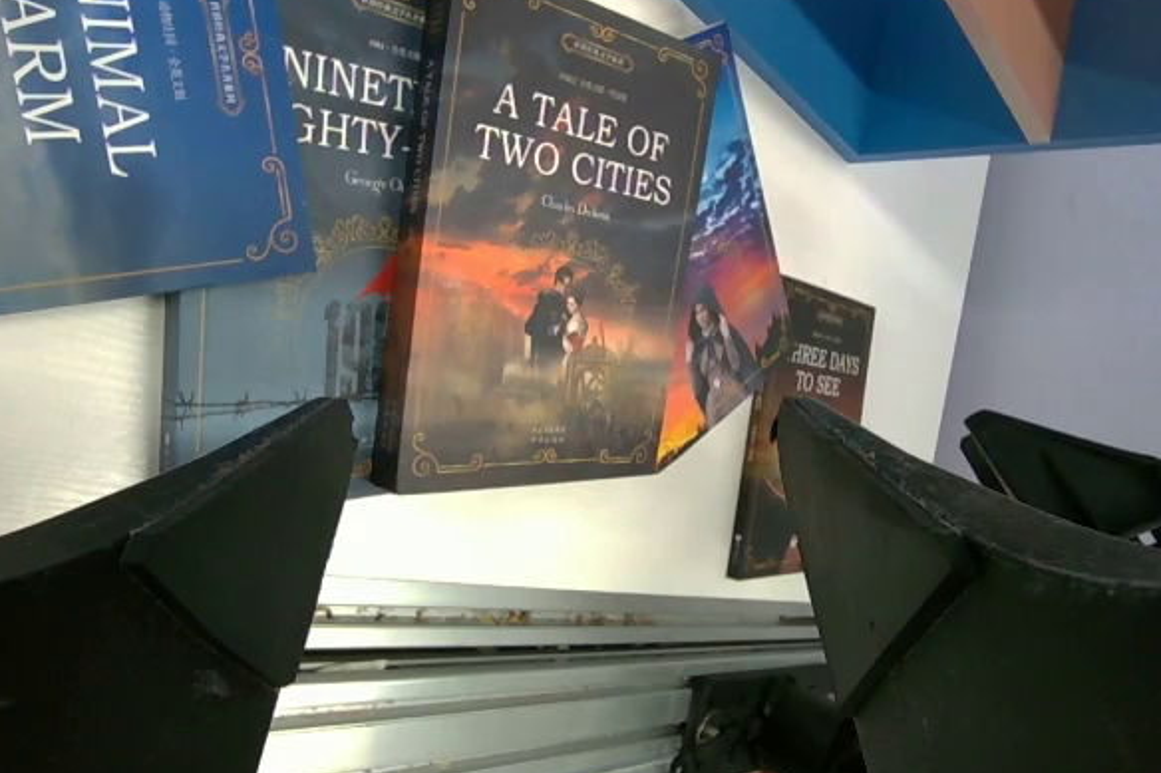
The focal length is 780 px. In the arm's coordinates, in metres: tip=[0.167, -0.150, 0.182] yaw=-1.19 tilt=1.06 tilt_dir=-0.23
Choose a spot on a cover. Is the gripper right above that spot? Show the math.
Cover: at (255, 350)
Going straight down, the gripper lands at: (244, 352)
Offset right in the picture ≈ 0.004 m
Offset up in the picture ≈ -0.001 m
Picture right, in the arm's axes = (cos(yaw), sin(yaw)) = (cos(-1.19), sin(-1.19)) = (0.372, -0.928)
Picture up, in the arm's axes = (-sin(yaw), cos(yaw)) = (0.928, 0.372)
Move = offset right × picture right + offset up × picture up = 0.004 × (0.372, -0.928) + (-0.001) × (0.928, 0.372) = (0.001, -0.004) m
New position = tip + move = (0.167, -0.150) + (0.001, -0.004) = (0.168, -0.154) m
Distance to move = √(0.001² + (-0.004)²) = 0.004 m
Lined up (within 0.02 m)? 0.004 < 0.02, so yes
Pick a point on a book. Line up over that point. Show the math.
Book: at (551, 199)
Going straight down, the gripper lands at: (244, 352)
Offset right in the picture ≈ 0.121 m
Offset up in the picture ≈ 0.054 m
Picture right, in the arm's axes = (cos(yaw), sin(yaw)) = (cos(-1.19), sin(-1.19)) = (0.372, -0.928)
Picture up, in the arm's axes = (-sin(yaw), cos(yaw)) = (0.928, 0.372)
Move = offset right × picture right + offset up × picture up = 0.121 × (0.372, -0.928) + 0.054 × (0.928, 0.372) = (0.095, -0.092) m
New position = tip + move = (0.167, -0.150) + (0.095, -0.092) = (0.262, -0.242) m
Distance to move = √(0.095² + (-0.092)²) = 0.132 m
Lined up before the move (within 0.02 m)? 0.132 ≥ 0.02, so no
